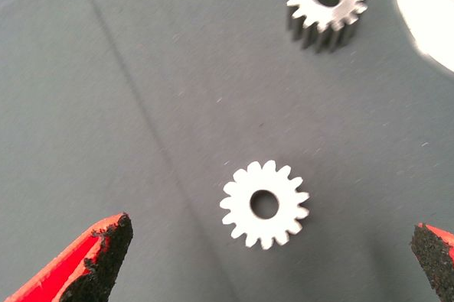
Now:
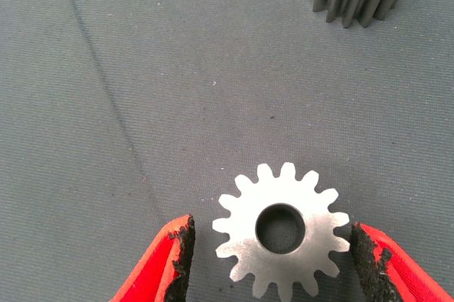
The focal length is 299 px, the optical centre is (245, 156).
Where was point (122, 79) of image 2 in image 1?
[151, 98]
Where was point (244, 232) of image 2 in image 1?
[241, 207]
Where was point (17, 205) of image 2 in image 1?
[86, 191]
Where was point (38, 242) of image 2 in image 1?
[103, 216]
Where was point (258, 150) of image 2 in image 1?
[251, 149]
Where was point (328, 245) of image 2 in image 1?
[294, 214]
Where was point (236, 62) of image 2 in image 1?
[235, 83]
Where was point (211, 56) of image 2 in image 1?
[216, 79]
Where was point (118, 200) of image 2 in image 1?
[155, 186]
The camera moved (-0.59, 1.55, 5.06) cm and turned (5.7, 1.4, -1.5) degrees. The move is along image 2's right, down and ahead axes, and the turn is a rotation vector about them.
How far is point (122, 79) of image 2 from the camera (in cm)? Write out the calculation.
Match in image 1: (151, 98)
Lens distortion: small
Corrected for the turn = (151, 98) rotated by (-5.7, -1.4, 1.5) degrees = (146, 126)
Disparity in y = 126 - 79 = 47 px
Pixels from centre = 126 - 156 = -30 px
Depth = (focal length * move down - pixels from centre * move ahead) / disparity = (299 * 1.55 - (-30) * 5.06) / 47 = (463.45 - (-151.8)) / 47 = 615.25 / 47 = 13.1 cm
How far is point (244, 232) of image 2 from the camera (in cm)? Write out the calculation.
Match in image 1: (241, 207)
Lens distortion: small
Corrected for the turn = (241, 207) rotated by (-5.7, -1.4, 1.5) degrees = (232, 238)
Disparity in x = 232 - 244 = -12 px
Pixels from centre = 232 - 245 = -13 px
Depth = (focal length * move right - pixels from centre * move ahead) / disparity = (299 * (-0.59) - (-13) * 5.06) / (-12) = (-176.41 - (-65.78)) / (-12) = -110.63 / (-12) = 9.2 cm
